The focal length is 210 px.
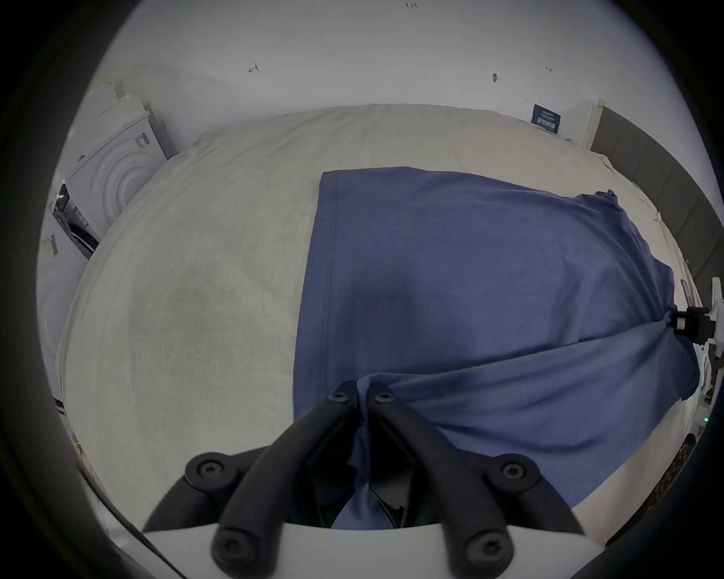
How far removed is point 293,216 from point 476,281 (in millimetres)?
175

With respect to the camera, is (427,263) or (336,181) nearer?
(427,263)

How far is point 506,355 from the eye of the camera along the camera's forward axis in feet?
0.37

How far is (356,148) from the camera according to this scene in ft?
0.93

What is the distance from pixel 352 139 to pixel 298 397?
1.246 ft

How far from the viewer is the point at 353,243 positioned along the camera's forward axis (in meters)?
0.17

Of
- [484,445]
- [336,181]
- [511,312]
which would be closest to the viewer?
[484,445]

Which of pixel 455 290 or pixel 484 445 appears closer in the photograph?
pixel 484 445

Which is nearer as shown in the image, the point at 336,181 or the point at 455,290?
the point at 455,290

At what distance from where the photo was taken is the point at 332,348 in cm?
12.7

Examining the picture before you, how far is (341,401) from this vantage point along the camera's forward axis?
0.281 ft

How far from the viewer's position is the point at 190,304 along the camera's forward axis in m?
0.15

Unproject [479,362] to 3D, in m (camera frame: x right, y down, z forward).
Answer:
(0.071, 0.044, 0.112)

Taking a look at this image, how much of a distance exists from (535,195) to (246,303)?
338 mm

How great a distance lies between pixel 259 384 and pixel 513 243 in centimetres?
23.2

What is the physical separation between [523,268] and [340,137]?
1.179ft

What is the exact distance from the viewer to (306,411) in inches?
4.24

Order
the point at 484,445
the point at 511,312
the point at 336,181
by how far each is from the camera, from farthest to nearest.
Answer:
the point at 336,181, the point at 511,312, the point at 484,445

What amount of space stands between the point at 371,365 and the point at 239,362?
90mm

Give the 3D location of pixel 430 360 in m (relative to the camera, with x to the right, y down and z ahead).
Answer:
(0.039, 0.041, 0.116)

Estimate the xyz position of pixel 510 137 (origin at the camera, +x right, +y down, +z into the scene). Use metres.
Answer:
(0.370, -0.383, 0.356)

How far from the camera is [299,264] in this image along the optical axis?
6.48 inches

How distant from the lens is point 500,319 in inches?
4.88
